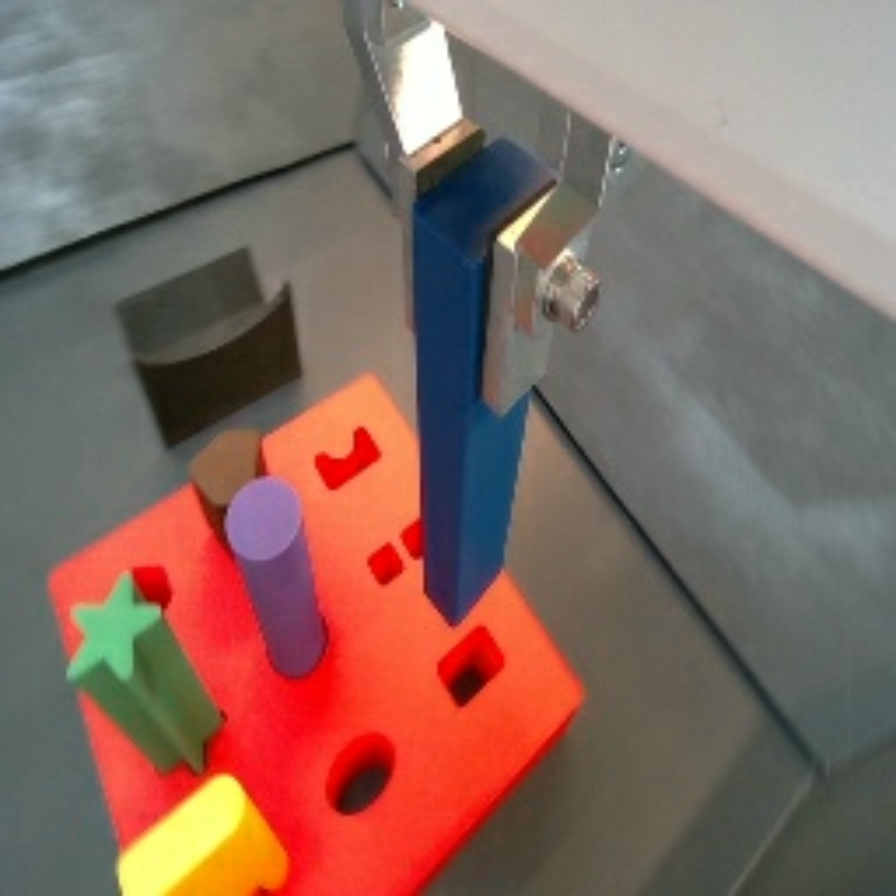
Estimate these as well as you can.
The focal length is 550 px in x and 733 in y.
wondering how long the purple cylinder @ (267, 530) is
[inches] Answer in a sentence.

Taking its longest dimension, the purple cylinder @ (267, 530) measures about 3.8 in.

